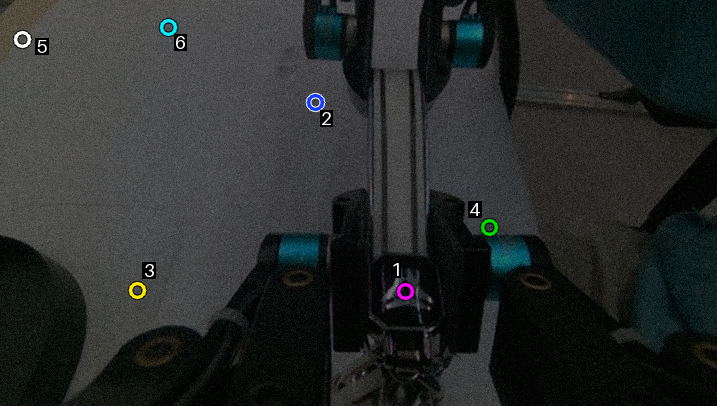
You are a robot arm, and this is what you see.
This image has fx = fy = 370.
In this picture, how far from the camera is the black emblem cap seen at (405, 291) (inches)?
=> 3.3 in
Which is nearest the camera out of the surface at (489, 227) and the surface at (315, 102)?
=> The surface at (489, 227)
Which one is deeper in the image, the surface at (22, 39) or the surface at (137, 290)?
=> The surface at (22, 39)
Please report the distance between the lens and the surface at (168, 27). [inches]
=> 16.0 in
